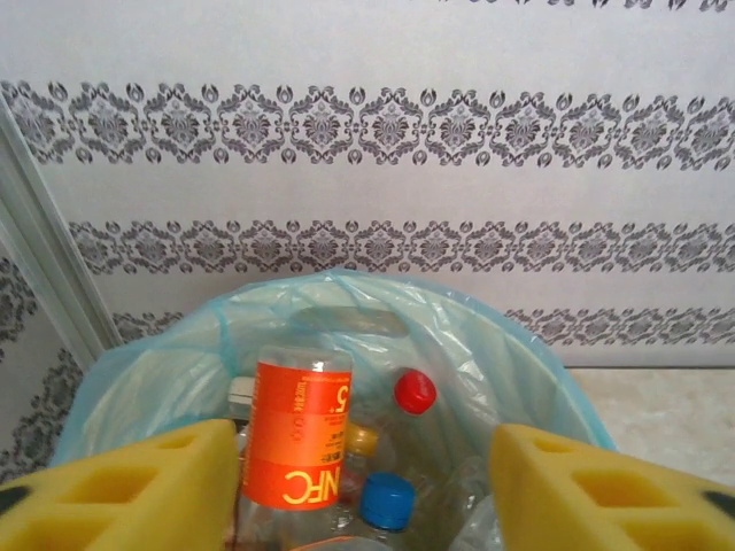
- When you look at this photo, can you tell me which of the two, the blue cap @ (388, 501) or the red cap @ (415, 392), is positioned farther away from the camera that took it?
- Farther: the red cap
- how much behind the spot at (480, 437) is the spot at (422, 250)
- Something like 17.3 centimetres.
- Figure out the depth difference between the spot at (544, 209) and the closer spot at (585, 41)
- Roughly 10.9 centimetres farther from the camera.
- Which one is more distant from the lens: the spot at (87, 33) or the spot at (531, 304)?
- The spot at (531, 304).
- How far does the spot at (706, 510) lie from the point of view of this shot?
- That's 5.9 centimetres.
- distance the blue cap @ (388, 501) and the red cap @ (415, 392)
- Straight line: 9.1 centimetres.
